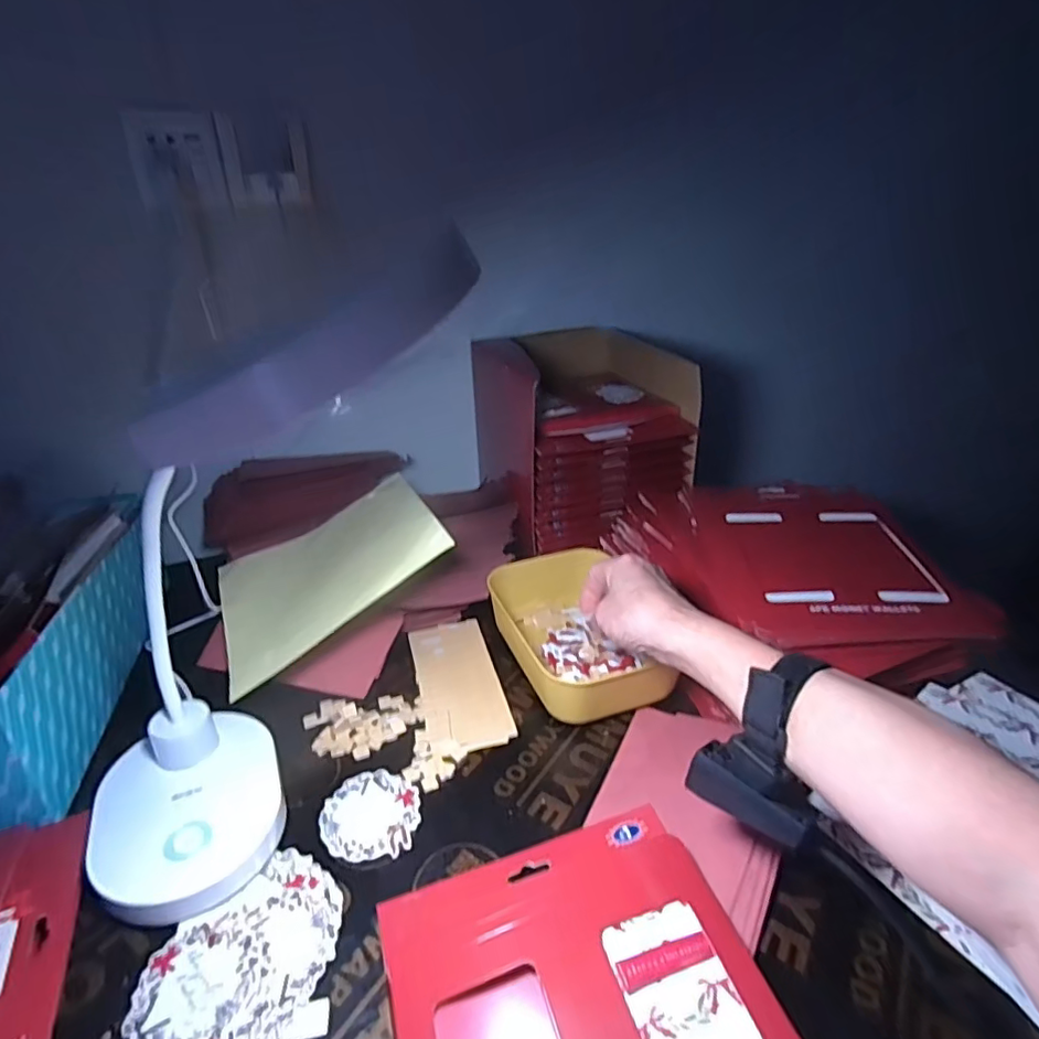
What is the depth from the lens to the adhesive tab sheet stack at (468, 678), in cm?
55.7
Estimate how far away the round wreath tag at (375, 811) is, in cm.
44.3
